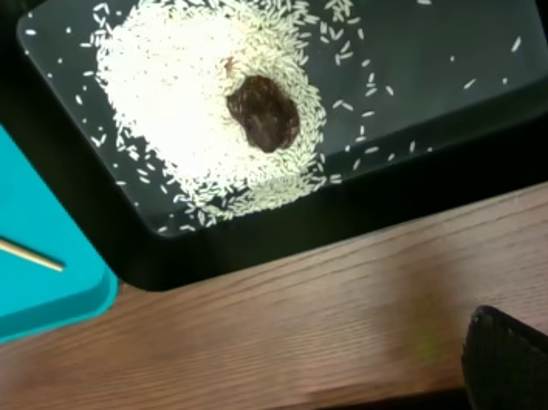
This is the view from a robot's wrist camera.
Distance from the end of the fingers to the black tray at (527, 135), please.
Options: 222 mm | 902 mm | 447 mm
222 mm
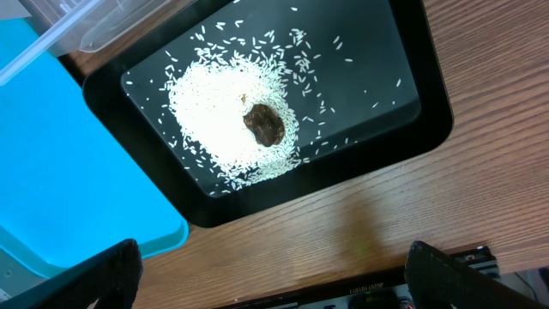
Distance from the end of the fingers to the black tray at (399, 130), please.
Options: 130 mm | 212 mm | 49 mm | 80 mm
212 mm
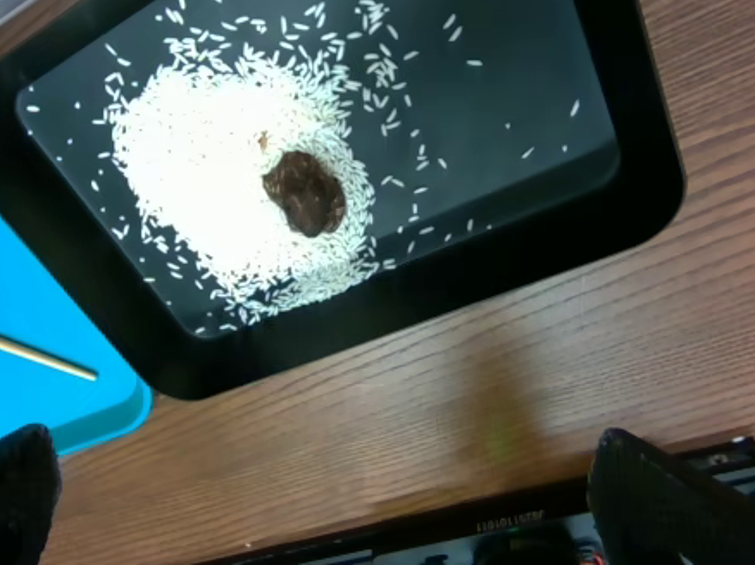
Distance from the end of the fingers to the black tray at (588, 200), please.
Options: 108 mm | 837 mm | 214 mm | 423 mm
214 mm
